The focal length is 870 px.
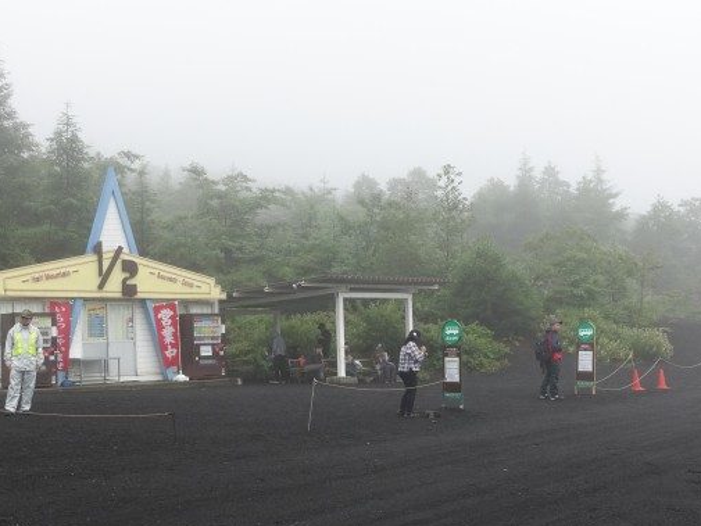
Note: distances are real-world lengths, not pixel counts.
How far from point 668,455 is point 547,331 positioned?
9.12 metres

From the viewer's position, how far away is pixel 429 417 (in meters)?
15.9

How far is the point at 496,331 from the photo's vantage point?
34092 mm

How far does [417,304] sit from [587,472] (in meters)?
26.3

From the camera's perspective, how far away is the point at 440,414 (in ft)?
54.5

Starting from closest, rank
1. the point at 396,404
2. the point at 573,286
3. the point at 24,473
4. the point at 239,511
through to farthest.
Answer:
the point at 239,511 < the point at 24,473 < the point at 396,404 < the point at 573,286

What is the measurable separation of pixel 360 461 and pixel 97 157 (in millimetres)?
50063

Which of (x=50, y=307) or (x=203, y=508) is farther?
(x=50, y=307)

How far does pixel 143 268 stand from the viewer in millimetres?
23893

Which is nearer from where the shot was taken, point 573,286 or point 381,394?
point 381,394

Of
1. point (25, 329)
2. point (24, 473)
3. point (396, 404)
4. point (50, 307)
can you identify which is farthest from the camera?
point (50, 307)

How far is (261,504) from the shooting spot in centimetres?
817

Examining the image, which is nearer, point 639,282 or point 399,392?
point 399,392

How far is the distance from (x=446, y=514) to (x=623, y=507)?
5.67ft

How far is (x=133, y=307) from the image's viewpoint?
23937 mm

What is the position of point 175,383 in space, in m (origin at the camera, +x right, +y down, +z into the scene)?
(-4.80, 3.31, 23.49)

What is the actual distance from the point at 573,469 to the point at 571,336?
26.6 meters

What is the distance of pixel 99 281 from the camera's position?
2289 cm

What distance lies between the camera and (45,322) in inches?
849

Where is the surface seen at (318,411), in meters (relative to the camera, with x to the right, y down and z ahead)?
(-0.61, 2.78, 16.21)

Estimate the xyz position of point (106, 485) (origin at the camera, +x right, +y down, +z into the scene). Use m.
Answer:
(-2.61, 2.37, 9.02)

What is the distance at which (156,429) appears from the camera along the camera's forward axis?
1288 centimetres

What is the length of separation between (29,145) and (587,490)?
4974 centimetres
